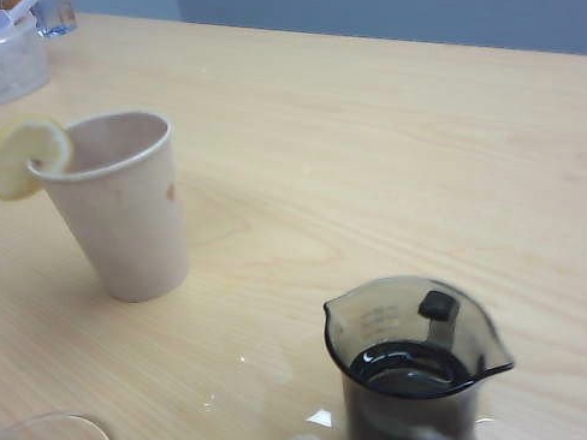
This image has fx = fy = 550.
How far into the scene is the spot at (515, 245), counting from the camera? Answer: Roughly 32.5 centimeters.
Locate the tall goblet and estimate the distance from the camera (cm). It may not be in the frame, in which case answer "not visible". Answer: not visible
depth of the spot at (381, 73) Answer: Roughly 57.2 centimeters.
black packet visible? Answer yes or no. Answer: No.
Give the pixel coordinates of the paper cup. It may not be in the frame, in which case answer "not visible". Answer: (118, 201)
